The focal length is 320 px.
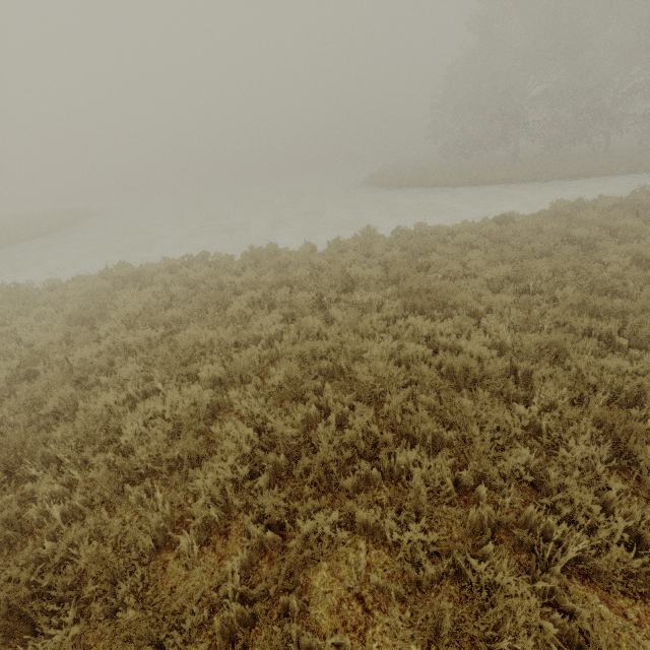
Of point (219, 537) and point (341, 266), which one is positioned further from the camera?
point (341, 266)

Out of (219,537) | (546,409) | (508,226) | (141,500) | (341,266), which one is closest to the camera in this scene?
(219,537)

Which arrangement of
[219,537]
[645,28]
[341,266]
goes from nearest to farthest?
1. [219,537]
2. [341,266]
3. [645,28]

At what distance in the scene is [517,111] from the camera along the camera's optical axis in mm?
28312

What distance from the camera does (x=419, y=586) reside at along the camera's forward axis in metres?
2.76

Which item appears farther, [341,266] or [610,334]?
[341,266]

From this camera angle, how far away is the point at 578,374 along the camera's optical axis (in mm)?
4453

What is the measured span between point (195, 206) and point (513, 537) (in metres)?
34.9

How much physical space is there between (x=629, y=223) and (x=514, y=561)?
11.5 metres

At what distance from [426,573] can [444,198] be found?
22550mm

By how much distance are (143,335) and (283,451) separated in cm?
407

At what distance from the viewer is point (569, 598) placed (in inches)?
106

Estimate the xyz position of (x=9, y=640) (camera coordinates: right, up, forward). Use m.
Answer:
(-2.50, -2.50, 2.57)

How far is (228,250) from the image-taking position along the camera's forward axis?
605 inches

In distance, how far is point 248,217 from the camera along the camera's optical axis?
23047 millimetres

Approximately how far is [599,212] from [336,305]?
11.8 metres

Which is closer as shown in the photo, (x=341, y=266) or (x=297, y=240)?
(x=341, y=266)

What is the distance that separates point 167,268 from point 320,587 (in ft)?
35.4

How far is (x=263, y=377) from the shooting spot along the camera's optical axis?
580cm

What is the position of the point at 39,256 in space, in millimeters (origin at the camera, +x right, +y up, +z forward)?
(-15697, 3764, 17844)

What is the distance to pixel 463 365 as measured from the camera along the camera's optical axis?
464cm

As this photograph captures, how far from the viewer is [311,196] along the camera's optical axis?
29.3 meters
